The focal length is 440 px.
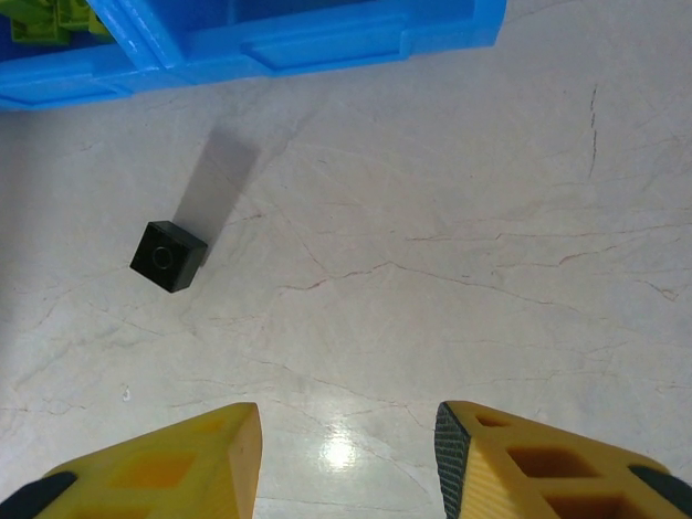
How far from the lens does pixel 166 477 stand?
0.233 feet

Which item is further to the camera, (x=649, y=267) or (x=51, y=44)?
(x=51, y=44)

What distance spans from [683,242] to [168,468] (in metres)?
0.251

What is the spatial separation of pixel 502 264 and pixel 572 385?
7.7 centimetres

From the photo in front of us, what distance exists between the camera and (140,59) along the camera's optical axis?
196mm

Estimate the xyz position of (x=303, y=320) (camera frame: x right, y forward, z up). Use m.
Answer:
(-0.026, 0.263, -0.037)

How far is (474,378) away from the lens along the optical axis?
9.72 inches

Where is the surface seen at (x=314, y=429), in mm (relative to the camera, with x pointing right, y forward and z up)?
(-20, 271, -106)

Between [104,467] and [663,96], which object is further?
[663,96]

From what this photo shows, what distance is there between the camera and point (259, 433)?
91mm

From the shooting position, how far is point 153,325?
285mm

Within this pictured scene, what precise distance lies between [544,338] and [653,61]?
0.484 ft

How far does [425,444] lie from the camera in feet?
0.845

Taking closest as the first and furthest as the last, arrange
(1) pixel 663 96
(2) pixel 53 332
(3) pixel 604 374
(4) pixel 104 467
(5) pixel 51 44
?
1. (4) pixel 104 467
2. (1) pixel 663 96
3. (3) pixel 604 374
4. (5) pixel 51 44
5. (2) pixel 53 332

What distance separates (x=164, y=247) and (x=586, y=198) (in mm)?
233

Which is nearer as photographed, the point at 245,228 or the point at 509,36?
the point at 509,36

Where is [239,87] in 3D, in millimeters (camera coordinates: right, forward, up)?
(-63, 253, 101)

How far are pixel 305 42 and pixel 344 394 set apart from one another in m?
0.193

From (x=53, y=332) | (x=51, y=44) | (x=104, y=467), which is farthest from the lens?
(x=53, y=332)

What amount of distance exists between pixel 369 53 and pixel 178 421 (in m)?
0.256

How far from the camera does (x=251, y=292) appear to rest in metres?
0.268

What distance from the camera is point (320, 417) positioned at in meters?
0.269

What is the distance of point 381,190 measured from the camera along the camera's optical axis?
24.4cm
